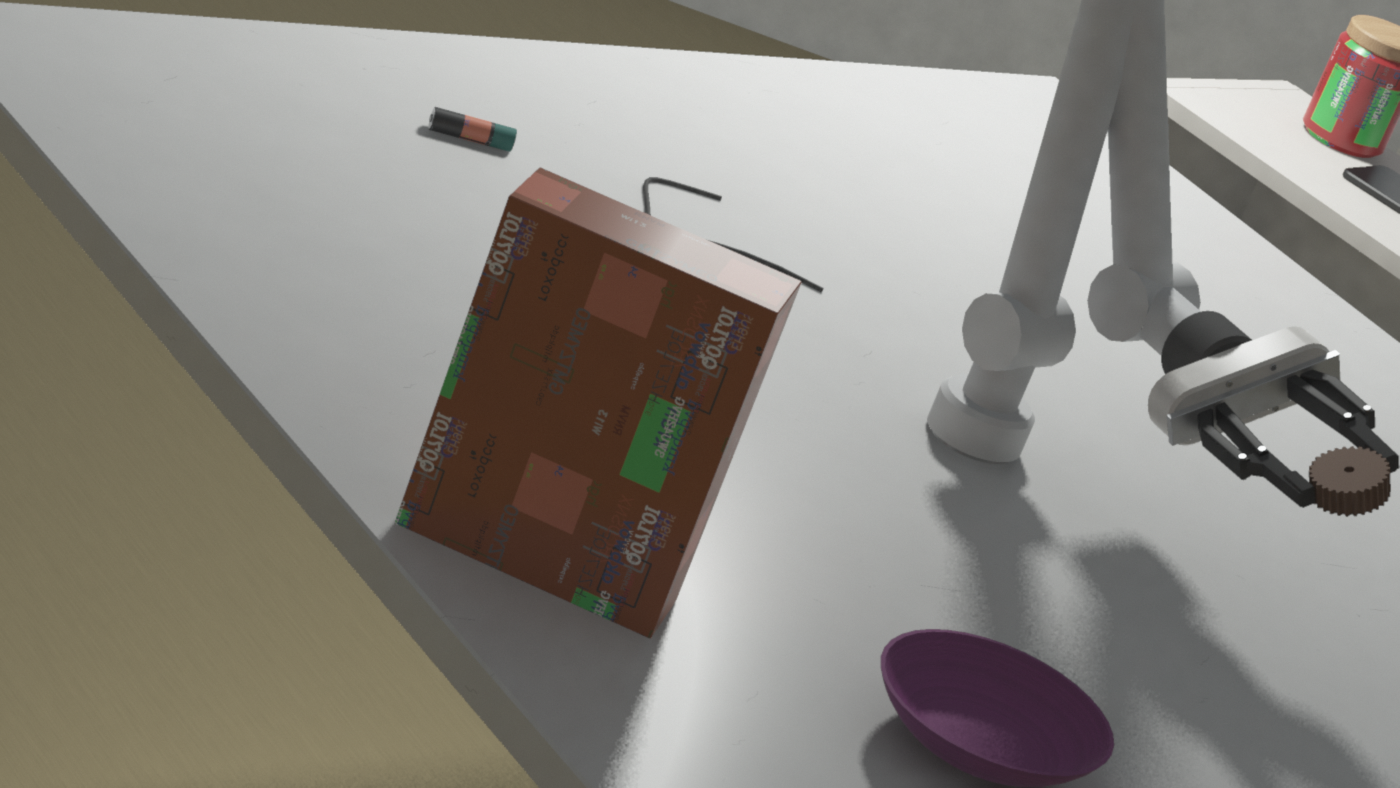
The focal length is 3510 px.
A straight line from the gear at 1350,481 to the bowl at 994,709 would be 0.29 m long.
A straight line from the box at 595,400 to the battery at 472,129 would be 0.66 m long.
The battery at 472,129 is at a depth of 2.65 m.
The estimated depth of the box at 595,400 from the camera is 2.04 m.
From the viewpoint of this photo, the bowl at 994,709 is 2.14 m away.
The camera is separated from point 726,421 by 2.02 m.
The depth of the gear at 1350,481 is 2.25 m.
